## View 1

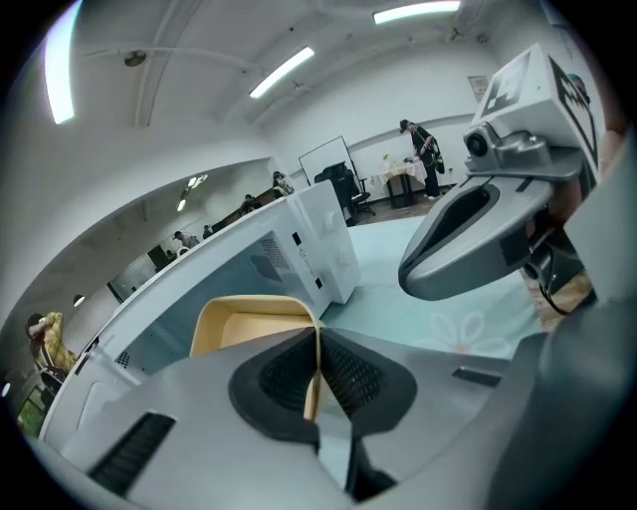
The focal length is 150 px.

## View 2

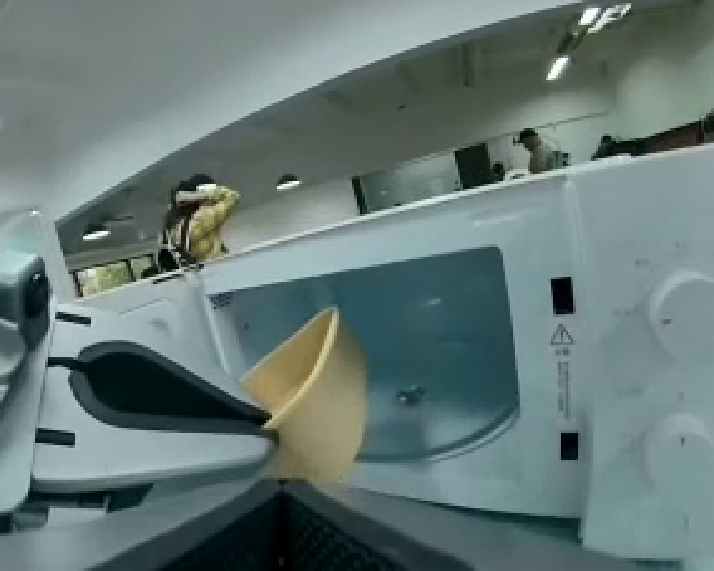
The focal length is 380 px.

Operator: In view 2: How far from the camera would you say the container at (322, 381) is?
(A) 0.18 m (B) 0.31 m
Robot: (A) 0.18 m
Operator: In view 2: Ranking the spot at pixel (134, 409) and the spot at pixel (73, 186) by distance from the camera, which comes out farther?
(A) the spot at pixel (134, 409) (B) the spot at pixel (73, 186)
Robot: (B) the spot at pixel (73, 186)
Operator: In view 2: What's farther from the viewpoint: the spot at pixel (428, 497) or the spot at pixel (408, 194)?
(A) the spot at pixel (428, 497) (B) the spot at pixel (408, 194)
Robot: (B) the spot at pixel (408, 194)
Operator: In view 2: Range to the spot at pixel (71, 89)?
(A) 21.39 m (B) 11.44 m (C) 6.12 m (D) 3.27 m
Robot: (D) 3.27 m
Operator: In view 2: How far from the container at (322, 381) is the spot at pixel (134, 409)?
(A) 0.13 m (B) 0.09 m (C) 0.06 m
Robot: (B) 0.09 m
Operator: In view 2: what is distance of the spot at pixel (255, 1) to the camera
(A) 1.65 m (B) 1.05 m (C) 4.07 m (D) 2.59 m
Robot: (D) 2.59 m
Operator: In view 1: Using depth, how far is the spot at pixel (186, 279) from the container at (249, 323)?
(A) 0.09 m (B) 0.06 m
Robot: (A) 0.09 m
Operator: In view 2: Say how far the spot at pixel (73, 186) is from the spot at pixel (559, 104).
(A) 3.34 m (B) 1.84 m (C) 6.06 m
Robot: (C) 6.06 m
